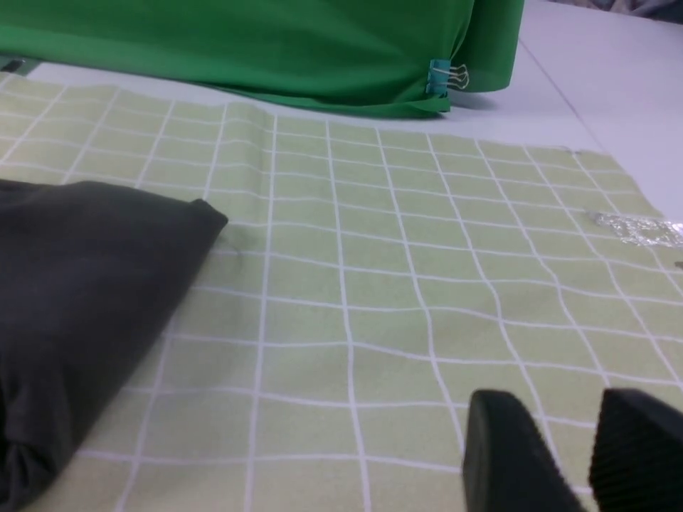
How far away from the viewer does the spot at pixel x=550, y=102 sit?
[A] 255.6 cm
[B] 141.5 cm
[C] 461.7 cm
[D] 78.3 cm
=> [D] 78.3 cm
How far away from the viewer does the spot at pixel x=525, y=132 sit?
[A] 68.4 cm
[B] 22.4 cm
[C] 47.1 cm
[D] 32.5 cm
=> [A] 68.4 cm
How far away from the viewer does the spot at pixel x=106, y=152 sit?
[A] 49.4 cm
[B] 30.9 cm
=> [A] 49.4 cm
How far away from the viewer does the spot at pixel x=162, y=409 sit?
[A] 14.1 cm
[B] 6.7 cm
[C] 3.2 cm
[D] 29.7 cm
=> [D] 29.7 cm
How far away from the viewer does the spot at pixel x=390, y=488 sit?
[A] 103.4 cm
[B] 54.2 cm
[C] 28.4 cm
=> [C] 28.4 cm
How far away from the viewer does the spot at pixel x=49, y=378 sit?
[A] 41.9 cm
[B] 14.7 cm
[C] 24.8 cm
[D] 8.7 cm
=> [C] 24.8 cm
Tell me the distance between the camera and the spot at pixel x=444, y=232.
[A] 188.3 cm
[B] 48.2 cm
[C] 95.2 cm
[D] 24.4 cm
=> [B] 48.2 cm
